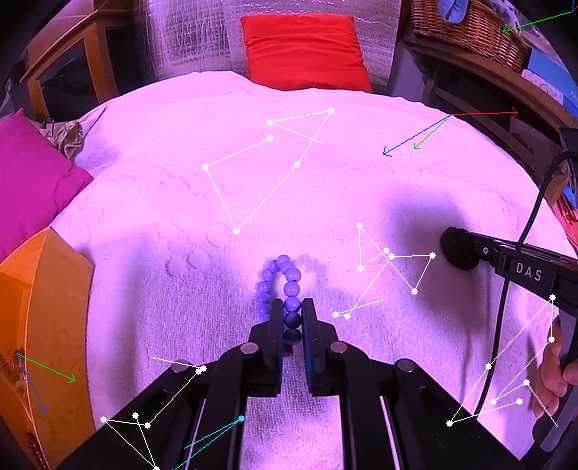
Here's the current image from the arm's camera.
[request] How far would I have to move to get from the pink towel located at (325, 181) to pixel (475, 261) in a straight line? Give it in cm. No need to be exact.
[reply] 15
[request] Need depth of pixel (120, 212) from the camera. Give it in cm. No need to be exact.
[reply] 19
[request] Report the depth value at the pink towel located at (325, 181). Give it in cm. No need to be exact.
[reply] 19
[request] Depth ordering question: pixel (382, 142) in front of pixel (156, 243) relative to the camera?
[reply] No
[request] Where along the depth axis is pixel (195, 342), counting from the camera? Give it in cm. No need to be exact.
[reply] 12
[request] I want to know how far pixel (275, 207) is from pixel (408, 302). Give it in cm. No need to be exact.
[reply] 13
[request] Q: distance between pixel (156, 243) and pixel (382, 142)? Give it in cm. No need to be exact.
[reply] 28
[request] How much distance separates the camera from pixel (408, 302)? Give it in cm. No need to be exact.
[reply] 13
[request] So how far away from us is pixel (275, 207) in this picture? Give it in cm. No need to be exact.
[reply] 18
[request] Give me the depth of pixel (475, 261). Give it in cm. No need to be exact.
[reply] 14
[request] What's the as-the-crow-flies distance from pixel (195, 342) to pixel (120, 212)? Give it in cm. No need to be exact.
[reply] 17
